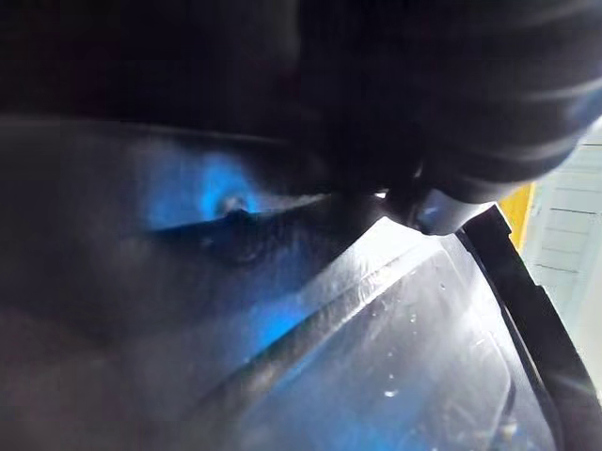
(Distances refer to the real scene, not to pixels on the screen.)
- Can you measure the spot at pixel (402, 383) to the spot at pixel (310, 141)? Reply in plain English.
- About 7.2 cm, straight-line.
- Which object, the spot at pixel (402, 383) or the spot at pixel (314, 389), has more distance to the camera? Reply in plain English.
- The spot at pixel (402, 383) is farther.
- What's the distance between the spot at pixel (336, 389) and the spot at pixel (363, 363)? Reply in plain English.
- It's about 1.3 cm.
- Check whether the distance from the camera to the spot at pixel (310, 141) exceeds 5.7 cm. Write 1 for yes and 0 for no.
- 1
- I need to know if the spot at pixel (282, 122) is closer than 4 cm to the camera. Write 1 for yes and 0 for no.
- 0
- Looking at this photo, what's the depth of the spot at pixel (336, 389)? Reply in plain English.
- Estimated at 6.8 cm.
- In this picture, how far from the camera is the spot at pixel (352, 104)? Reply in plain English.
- Depth: 6.1 cm.
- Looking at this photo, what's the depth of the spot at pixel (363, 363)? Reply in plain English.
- Around 7.7 cm.
